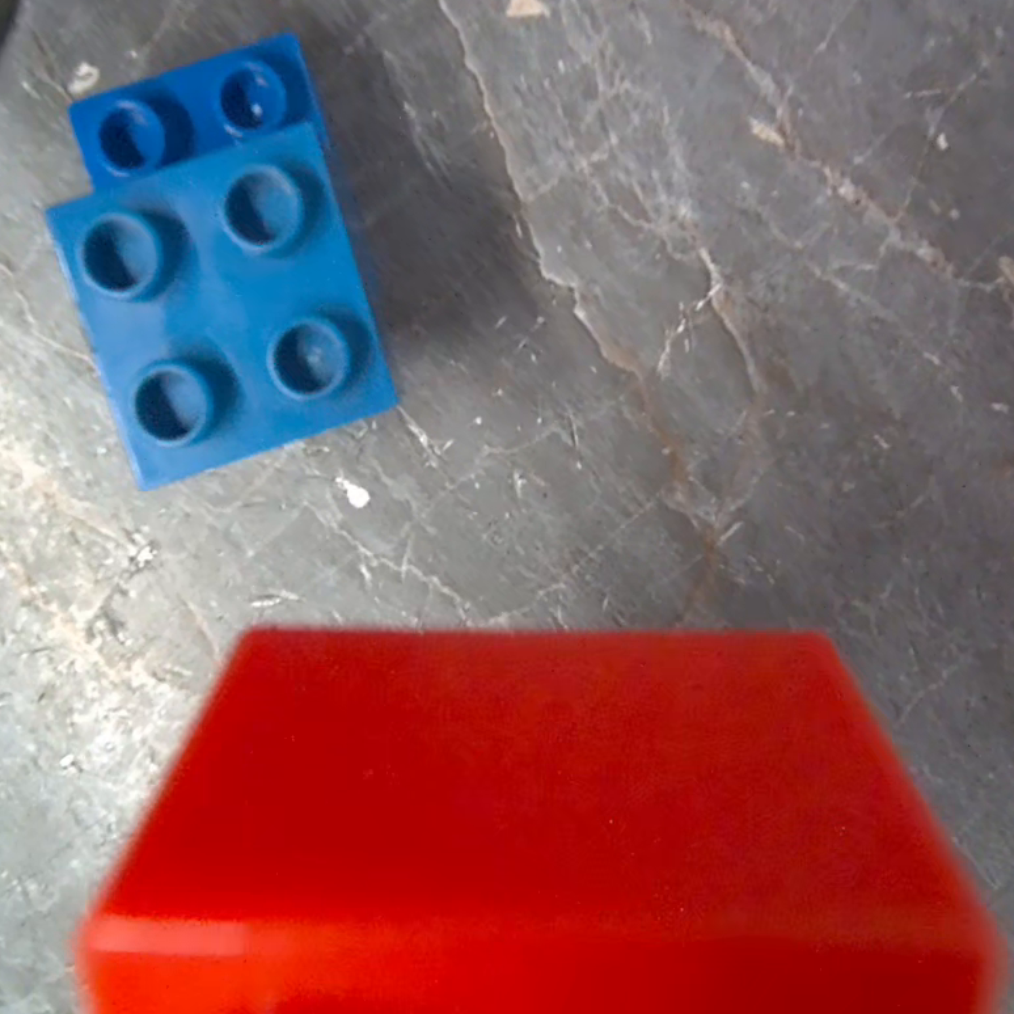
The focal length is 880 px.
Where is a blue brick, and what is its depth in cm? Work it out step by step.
Position in the image: (208, 243)
Opposite edges: (156, 78), (274, 447)
Size in pixels = √((274 - 156)² + (447 - 78)²) = 387 px
True size ≈ 4.6 cm
Depth = focal length × true size / size in pixels = 880 × 4.6 / 387 = 10.5 cm
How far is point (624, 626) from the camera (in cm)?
14.8
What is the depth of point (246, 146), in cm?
10.1
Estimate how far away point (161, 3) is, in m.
0.133
